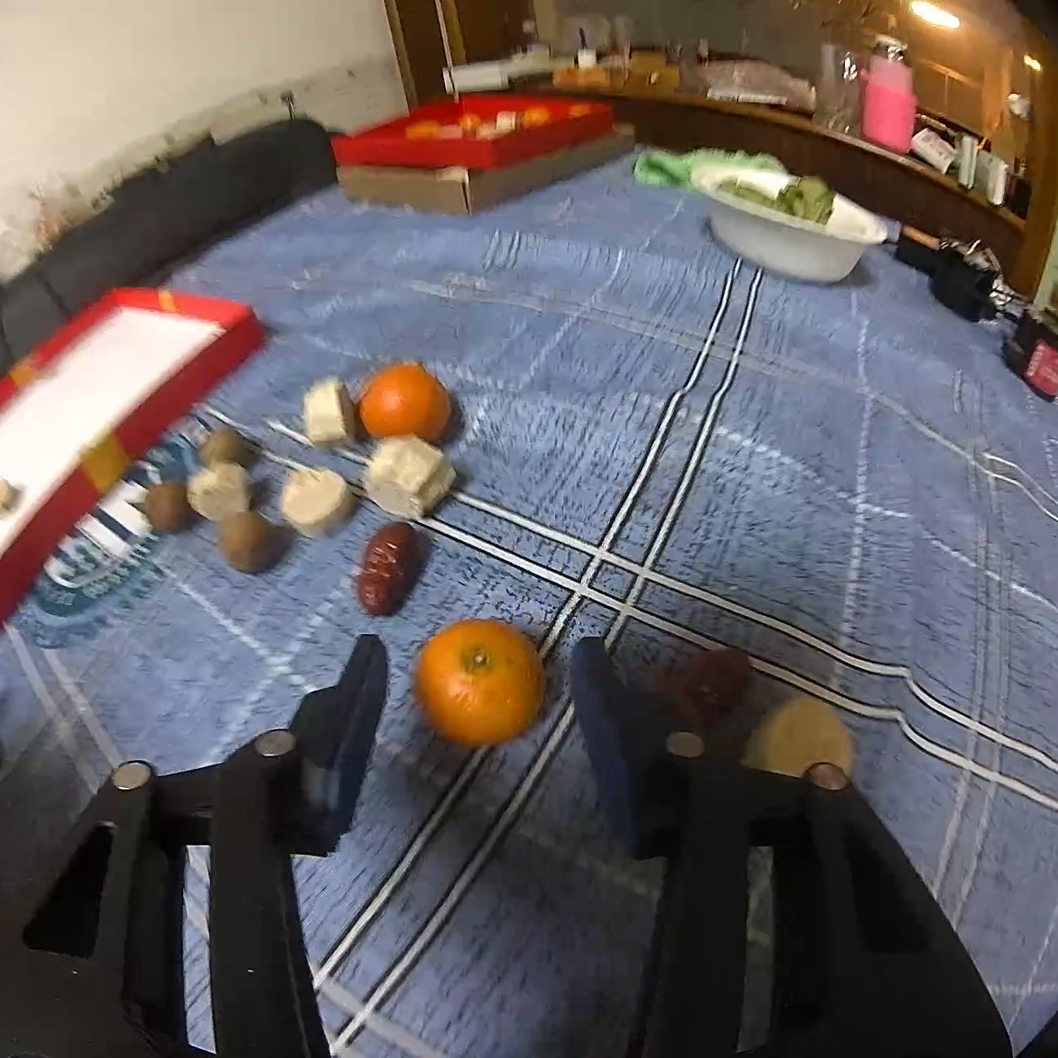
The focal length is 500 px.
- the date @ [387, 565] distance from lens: 15.3 centimeters
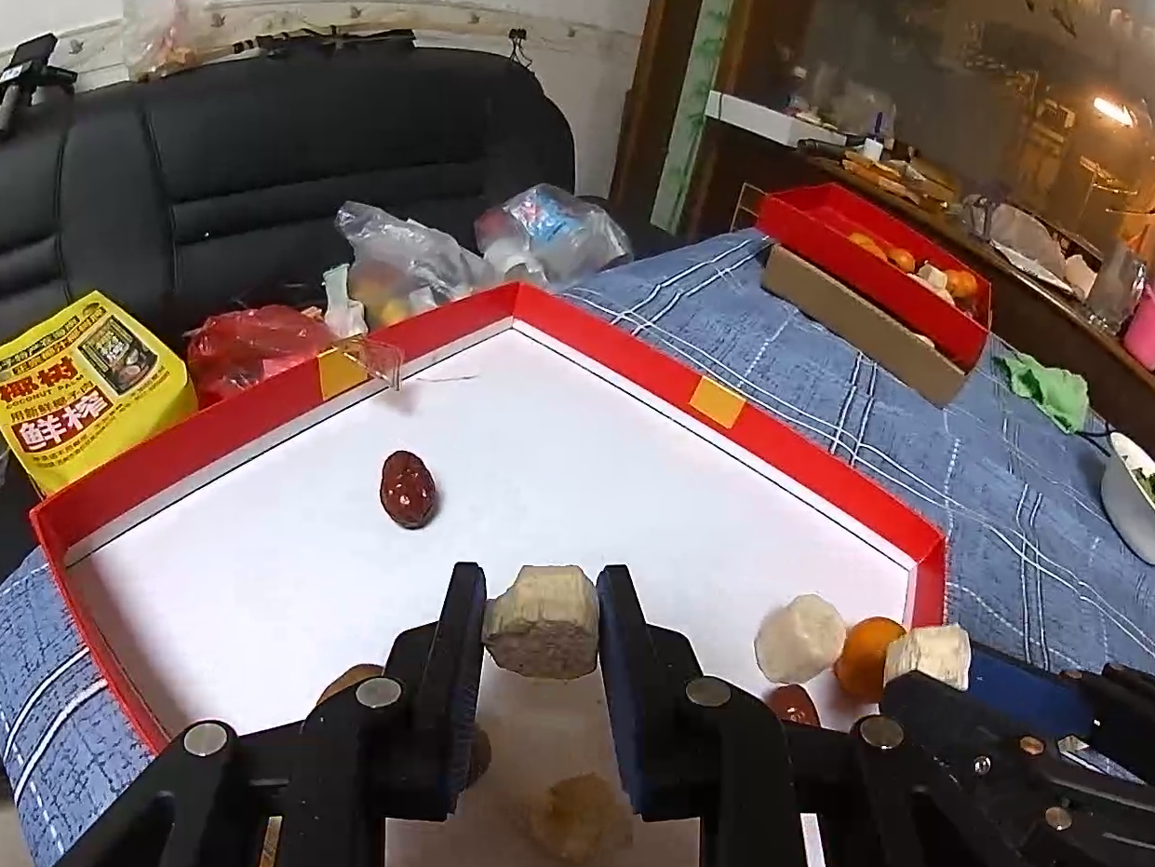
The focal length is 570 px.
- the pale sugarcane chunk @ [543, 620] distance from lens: 10.7 centimeters
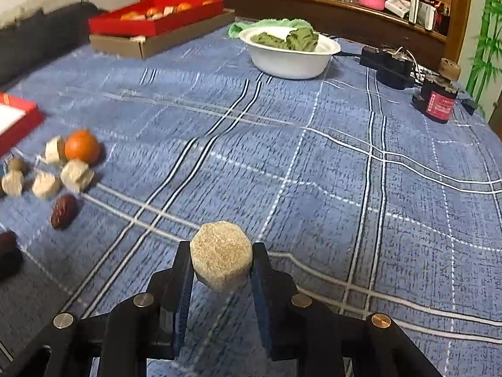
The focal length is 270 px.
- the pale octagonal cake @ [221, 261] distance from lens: 10.1 centimeters
